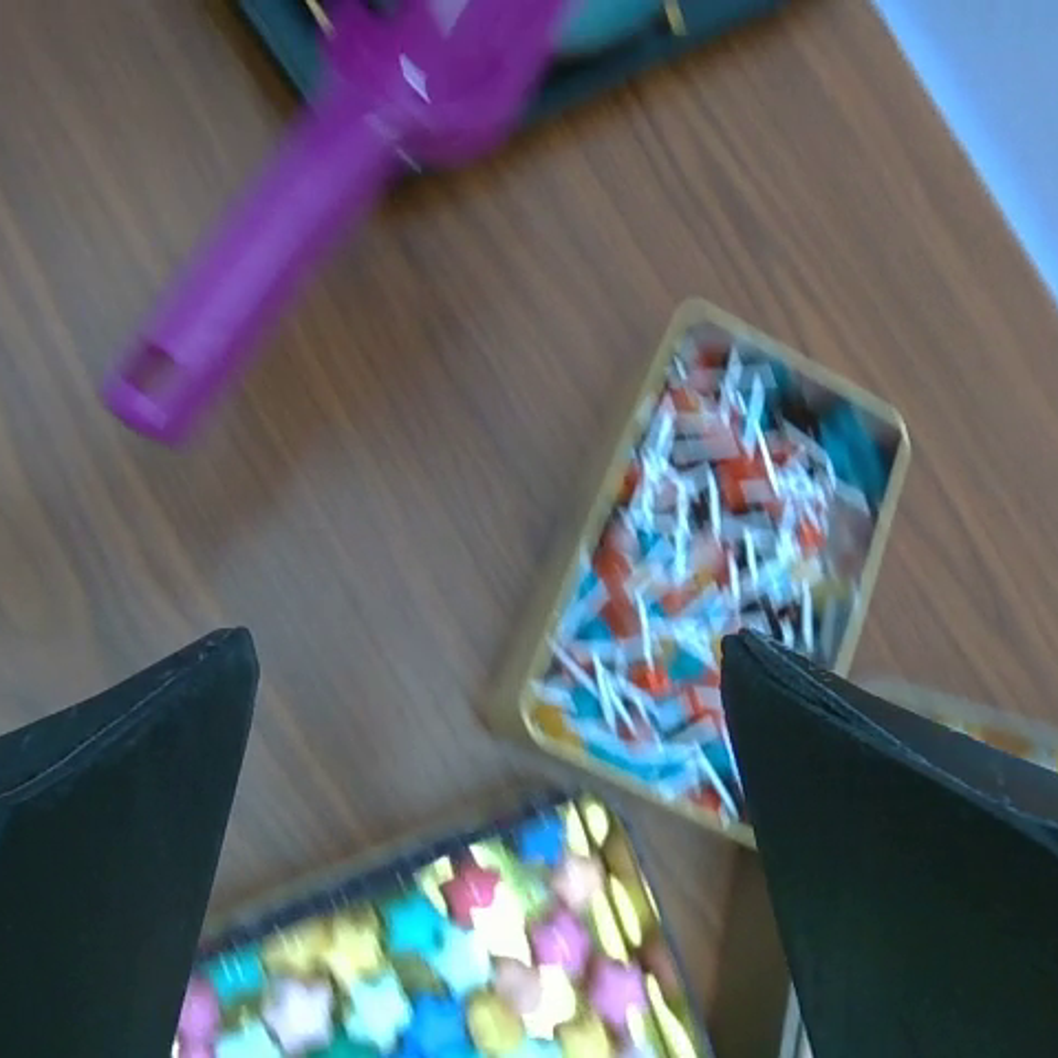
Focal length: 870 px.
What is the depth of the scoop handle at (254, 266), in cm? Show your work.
True size ~ 10.9 cm
Opposite edges: (129, 425), (375, 114)
Size in the image = sqrt((375 - 129)**2 + (425 - 114)**2) = 397 px
Depth = focal length * true size / size in the image = 870 * 10.9 / 397 = 23.9 cm
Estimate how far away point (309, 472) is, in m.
0.351
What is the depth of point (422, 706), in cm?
34.3
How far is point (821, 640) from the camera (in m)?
0.365
